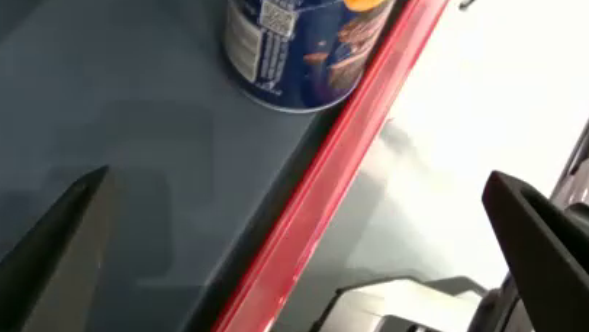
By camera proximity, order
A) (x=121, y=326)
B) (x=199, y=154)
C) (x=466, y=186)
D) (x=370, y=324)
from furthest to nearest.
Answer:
(x=466, y=186) → (x=370, y=324) → (x=199, y=154) → (x=121, y=326)

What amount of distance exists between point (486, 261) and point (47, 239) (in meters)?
1.135

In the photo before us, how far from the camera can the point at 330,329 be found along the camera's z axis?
0.890 metres

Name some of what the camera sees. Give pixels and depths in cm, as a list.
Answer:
- red shelf lip (305,199): 20.2 cm

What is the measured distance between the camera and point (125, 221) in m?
0.185

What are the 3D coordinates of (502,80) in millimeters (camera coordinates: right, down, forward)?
(594, -241, 1421)

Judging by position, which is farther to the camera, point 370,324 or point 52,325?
point 370,324

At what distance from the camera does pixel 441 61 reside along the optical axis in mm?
1439

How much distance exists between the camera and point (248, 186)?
7.77 inches

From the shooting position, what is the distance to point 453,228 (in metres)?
1.137

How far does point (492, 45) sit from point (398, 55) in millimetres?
1371

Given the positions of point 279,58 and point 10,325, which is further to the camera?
point 279,58

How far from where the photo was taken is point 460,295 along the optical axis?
97.8 cm

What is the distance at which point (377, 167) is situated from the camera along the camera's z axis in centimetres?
121.9

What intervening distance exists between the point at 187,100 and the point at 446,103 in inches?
48.73

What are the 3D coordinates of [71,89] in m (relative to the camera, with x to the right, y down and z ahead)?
(-0.097, -0.033, 0.204)

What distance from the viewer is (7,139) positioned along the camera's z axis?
191 millimetres

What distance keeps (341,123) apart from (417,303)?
0.818 metres
